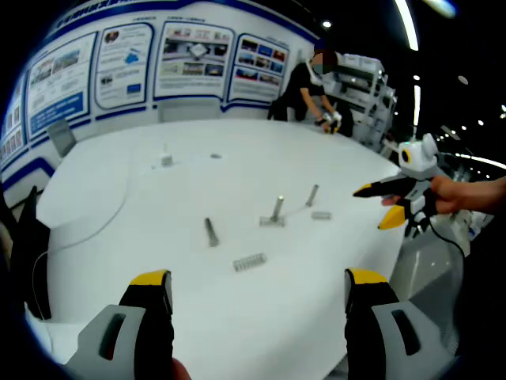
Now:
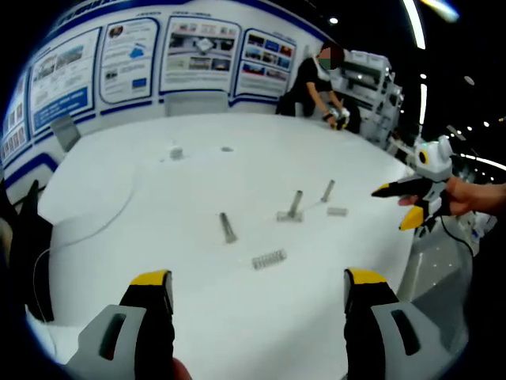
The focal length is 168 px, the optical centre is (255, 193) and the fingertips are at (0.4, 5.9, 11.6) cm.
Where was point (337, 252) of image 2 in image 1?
[319, 254]
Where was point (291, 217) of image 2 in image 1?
[274, 221]
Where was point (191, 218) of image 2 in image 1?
[179, 223]
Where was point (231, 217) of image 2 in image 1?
[215, 221]
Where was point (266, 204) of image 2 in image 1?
[251, 209]
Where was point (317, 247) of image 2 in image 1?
[298, 250]
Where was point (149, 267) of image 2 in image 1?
[147, 267]
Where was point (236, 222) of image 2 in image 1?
[220, 226]
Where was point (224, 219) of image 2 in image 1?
[209, 224]
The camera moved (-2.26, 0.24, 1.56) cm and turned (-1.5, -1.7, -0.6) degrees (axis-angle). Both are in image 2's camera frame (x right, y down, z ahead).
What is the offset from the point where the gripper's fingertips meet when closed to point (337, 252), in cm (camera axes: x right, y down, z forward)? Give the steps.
Match in image 1: (319, 254)
Lens distortion: too large to triangulate
Depth ≈ 26.8 cm
Right of the camera ≈ 15.0 cm
Down from the camera ≈ 10.6 cm
From the fingertips = (right, down, depth) − fingertips = (15.0, 10.6, 26.8) − (0.4, 5.9, 11.6) = (14.6, 4.7, 15.2) cm
If I closed now, would that point be between the fingertips? no
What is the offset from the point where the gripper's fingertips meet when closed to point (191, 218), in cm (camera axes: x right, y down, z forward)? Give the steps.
Match in image 1: (179, 223)
Lens distortion: small
Corrected for the turn = (179, 223) rotated by (1.5, 1.7, 0.6) degrees = (185, 217)
Parallax in x = 185 − 191 = -6 px, too small to triangulate
Depth ≈ 27.7 cm
Right of the camera ≈ -11.2 cm
Down from the camera ≈ 4.4 cm
From the fingertips = (right, down, depth) − fingertips = (-11.2, 4.4, 27.7) − (0.4, 5.9, 11.6) = (-11.6, -1.5, 16.1) cm
If I closed now, would that point be between the fingertips? no
